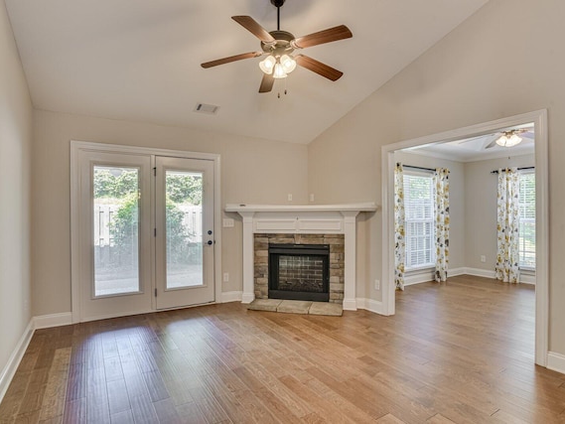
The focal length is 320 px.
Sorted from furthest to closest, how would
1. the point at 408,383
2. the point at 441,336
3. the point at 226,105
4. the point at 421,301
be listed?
the point at 421,301 → the point at 226,105 → the point at 441,336 → the point at 408,383

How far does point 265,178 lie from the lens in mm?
5058

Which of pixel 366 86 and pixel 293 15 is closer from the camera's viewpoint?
pixel 293 15

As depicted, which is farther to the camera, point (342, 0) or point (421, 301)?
point (421, 301)

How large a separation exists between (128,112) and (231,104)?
4.11 feet

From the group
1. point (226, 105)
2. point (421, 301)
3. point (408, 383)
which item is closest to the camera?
point (408, 383)

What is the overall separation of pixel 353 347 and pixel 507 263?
4685 millimetres

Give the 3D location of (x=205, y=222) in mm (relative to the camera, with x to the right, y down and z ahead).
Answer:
(-1092, 153, 4514)

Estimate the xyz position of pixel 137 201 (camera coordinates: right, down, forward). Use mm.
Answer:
(-1839, -139, 4045)

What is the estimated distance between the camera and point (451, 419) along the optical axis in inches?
79.8

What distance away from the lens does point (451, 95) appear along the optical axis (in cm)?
336

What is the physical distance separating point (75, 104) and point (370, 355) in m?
4.06

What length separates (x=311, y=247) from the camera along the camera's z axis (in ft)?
14.9

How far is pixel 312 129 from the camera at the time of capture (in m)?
4.96

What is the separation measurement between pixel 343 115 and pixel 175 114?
7.59ft

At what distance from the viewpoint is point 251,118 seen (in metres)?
4.45

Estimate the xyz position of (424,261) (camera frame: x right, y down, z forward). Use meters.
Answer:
(2.75, 0.96, 6.32)

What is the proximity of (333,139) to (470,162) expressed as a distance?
384 centimetres

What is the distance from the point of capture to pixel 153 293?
13.7 ft

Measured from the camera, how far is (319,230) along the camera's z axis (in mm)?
4496

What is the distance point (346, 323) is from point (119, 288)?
2.81 metres

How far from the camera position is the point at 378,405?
217cm
